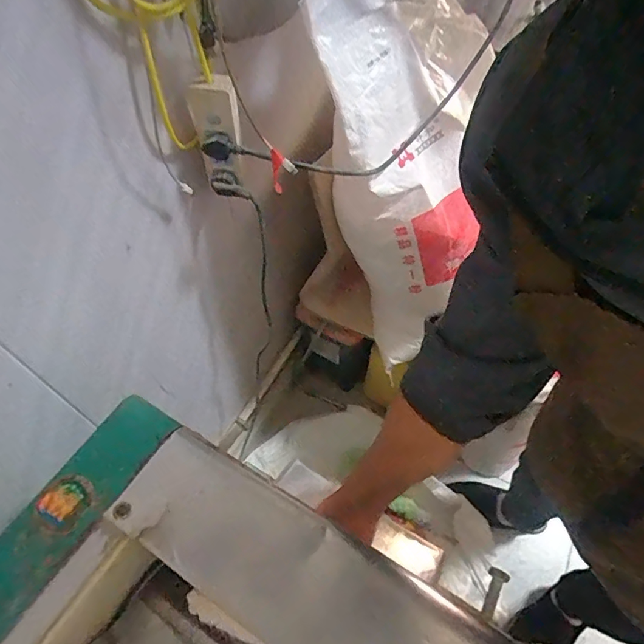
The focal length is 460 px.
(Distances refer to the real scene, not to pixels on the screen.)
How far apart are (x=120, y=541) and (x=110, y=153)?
1.369ft

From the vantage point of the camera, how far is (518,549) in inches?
46.69

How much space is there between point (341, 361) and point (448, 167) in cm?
65.5

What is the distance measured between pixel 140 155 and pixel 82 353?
28.4cm

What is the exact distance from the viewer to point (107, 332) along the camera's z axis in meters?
0.670

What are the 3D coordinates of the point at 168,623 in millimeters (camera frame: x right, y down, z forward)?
(-148, 291, 441)

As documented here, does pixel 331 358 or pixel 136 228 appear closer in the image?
pixel 136 228

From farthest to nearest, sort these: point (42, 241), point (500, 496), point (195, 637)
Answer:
point (500, 496) > point (42, 241) > point (195, 637)

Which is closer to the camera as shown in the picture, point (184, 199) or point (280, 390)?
point (184, 199)

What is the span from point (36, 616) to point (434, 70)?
845 millimetres

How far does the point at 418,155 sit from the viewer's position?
2.394ft

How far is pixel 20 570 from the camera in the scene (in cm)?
39.4

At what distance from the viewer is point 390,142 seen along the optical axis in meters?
0.682

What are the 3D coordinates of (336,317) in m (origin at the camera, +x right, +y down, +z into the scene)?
(0.037, -0.012, 1.195)

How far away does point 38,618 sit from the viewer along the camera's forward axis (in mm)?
369

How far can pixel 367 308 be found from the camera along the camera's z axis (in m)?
1.228

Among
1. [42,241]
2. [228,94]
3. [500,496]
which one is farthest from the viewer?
[500,496]

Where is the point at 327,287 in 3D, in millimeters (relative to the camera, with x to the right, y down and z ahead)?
(14, -85, 1128)

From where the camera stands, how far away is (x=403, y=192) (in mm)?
726

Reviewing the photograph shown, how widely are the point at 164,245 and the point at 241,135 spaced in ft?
0.656

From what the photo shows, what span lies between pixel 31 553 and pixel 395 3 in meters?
0.797

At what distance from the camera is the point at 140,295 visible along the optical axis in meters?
0.696

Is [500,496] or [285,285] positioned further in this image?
[500,496]
